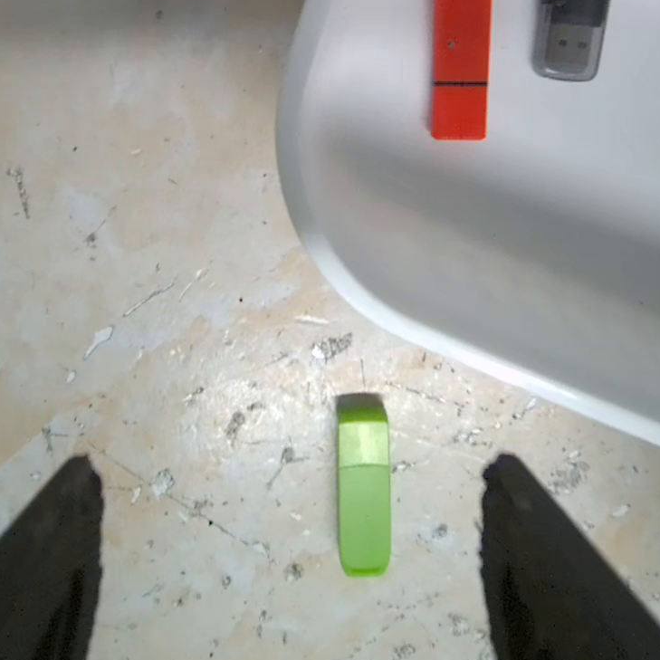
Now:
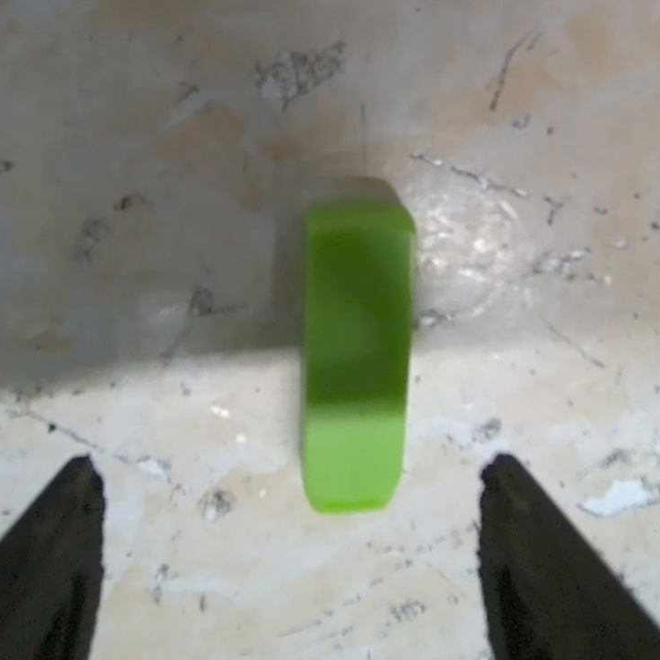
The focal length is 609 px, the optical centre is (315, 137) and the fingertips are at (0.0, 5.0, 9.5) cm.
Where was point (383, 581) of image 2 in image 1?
[388, 629]
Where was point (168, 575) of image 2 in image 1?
[266, 617]
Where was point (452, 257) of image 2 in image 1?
[411, 433]
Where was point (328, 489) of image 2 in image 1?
[354, 559]
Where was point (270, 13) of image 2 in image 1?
[320, 321]
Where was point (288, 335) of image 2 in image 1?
[330, 474]
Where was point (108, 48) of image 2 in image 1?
[249, 338]
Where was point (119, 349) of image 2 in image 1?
[246, 480]
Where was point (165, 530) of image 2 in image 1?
[265, 588]
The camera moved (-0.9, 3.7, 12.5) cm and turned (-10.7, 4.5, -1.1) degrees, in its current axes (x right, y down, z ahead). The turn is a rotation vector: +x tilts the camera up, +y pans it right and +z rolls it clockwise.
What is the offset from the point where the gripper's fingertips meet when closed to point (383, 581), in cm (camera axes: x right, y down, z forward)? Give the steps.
Match in image 1: (388, 629)
Lens distortion: small, but non-square pixels can throw off triangulation
Depth ≈ 13.2 cm
Right of the camera ≈ 1.5 cm
Down from the camera ≈ 9.0 cm
From the fingertips = (right, down, depth) − fingertips = (1.5, 9.0, 13.2) − (0.0, 5.0, 9.5) = (1.5, 4.0, 3.7) cm
Is that point where the fingertips would close? no
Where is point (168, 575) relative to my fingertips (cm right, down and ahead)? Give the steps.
Match in image 1: (266, 617)
Lens distortion: small, but non-square pixels can throw off triangulation
Depth ≈ 12.7 cm
Right of the camera ≈ -3.0 cm
Down from the camera ≈ 8.6 cm
From the fingertips = (right, down, depth) − fingertips = (-3.0, 8.6, 12.7) − (0.0, 5.0, 9.5) = (-3.0, 3.6, 3.2) cm
Is that point where the fingertips would close? no
